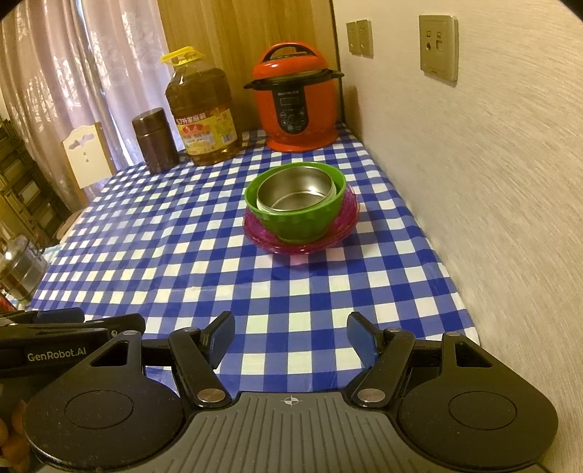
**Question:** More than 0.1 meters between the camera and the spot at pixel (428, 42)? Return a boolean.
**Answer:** true

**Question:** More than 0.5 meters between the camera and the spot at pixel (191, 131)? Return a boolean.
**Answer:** true

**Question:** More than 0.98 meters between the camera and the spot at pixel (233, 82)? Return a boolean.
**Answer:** false

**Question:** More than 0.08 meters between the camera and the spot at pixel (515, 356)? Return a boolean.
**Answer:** true

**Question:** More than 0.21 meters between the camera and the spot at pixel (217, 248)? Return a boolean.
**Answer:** true

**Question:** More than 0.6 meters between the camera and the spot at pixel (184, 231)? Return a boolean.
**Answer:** false

